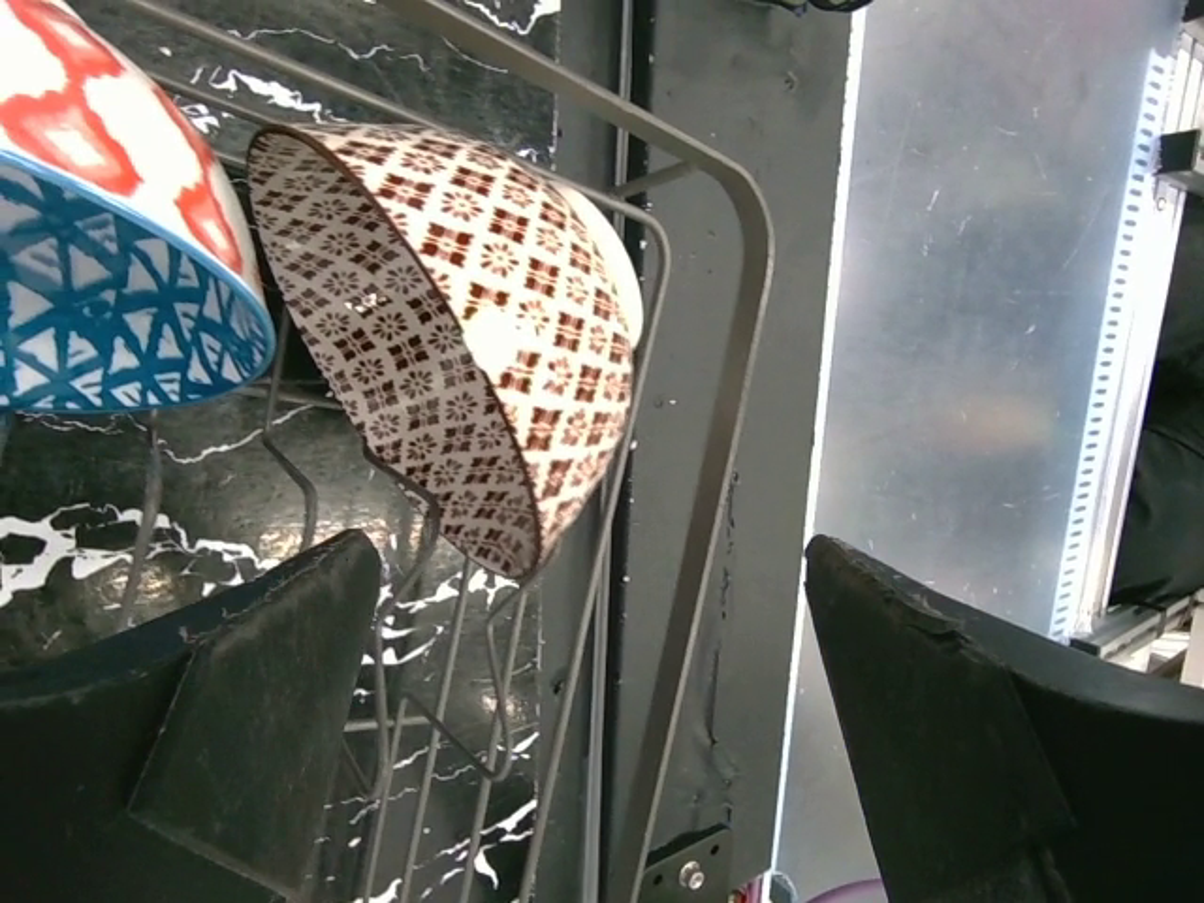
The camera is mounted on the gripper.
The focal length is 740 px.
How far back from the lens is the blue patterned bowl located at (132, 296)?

18 centimetres

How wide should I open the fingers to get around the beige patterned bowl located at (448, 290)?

9 centimetres

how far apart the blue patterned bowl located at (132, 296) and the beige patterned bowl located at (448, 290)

10 centimetres

